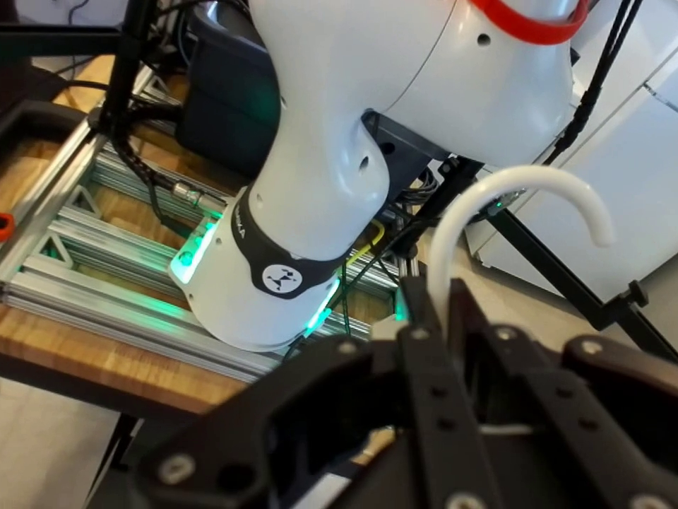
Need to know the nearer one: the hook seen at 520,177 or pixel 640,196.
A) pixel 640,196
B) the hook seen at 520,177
B
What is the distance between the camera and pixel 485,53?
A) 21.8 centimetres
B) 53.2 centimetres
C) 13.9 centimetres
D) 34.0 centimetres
D
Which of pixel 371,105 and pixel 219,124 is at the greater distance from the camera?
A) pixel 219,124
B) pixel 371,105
A
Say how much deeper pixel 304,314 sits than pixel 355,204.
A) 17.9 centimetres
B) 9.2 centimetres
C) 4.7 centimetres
B
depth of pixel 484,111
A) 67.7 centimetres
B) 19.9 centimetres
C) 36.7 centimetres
C
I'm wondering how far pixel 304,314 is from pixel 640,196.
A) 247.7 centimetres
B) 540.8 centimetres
A
